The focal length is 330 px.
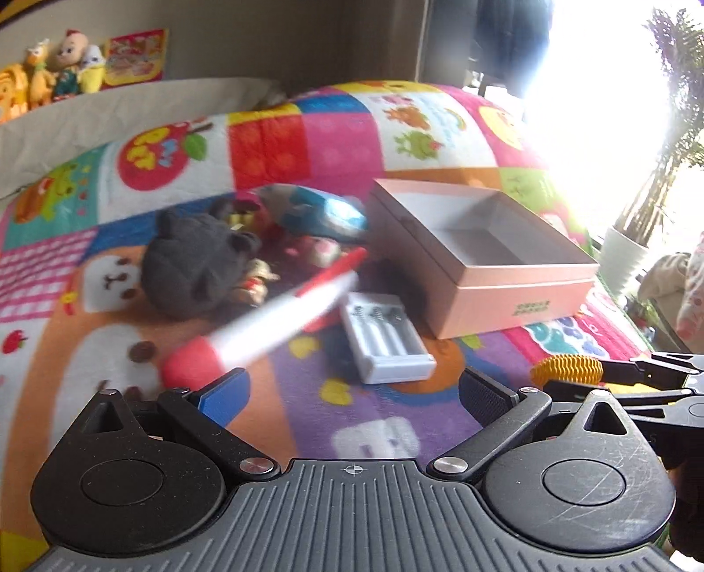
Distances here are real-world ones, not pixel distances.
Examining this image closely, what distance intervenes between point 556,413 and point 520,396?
1.4cm

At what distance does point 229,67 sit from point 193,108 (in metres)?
0.271

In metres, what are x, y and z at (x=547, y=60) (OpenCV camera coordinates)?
(1.054, -1.248, 1.214)

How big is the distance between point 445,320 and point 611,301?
0.363m

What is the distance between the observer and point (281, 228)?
321 mm

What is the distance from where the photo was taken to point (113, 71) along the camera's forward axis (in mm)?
747

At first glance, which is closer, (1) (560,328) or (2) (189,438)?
(2) (189,438)

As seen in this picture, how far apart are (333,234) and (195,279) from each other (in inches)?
5.36

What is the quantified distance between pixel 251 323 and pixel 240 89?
3.052ft

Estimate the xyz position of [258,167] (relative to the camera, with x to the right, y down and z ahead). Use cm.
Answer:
(-12.0, -15.8, 38.9)

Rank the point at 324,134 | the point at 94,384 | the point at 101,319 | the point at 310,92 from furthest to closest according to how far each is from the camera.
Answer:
1. the point at 310,92
2. the point at 324,134
3. the point at 101,319
4. the point at 94,384

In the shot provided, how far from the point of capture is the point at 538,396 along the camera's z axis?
8.8 cm

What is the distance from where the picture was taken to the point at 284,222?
317mm

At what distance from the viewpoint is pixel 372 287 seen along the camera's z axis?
0.303m

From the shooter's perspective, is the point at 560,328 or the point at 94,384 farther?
the point at 560,328

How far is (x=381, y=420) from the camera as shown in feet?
0.622

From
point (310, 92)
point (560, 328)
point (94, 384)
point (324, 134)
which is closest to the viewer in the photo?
point (94, 384)

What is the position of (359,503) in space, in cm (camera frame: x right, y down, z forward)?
(0.1, 3.9, 5.2)

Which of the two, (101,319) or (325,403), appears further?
(101,319)

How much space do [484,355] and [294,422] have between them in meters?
0.159

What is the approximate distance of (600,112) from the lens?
1575mm

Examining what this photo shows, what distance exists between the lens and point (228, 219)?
0.241m

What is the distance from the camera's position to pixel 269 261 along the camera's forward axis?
0.280 metres
